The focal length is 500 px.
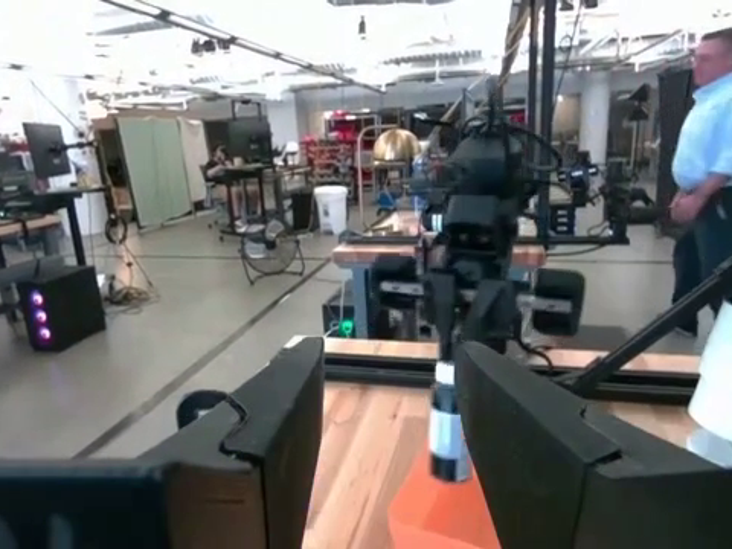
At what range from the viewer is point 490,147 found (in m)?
0.472

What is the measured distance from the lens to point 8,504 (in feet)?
0.111

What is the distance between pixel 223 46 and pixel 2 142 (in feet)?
7.681

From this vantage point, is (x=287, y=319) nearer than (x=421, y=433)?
No

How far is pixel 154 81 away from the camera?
5263 mm

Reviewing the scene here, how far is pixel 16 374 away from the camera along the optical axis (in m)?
2.866

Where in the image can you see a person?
(720,145)

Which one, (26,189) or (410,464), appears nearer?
(410,464)

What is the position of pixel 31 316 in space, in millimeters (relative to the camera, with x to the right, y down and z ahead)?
(-2184, 274, 3139)

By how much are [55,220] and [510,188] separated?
3.859m

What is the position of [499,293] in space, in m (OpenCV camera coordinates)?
(0.112, 0.016, 0.421)

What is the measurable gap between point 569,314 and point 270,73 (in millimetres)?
5593

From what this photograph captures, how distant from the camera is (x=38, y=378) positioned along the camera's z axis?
9.228 ft

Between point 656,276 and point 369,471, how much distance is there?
13.539 ft

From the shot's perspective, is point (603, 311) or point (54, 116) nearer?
point (603, 311)

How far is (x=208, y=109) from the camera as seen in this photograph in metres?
5.540

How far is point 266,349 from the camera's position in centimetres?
306.5

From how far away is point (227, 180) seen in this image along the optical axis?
5.127 metres
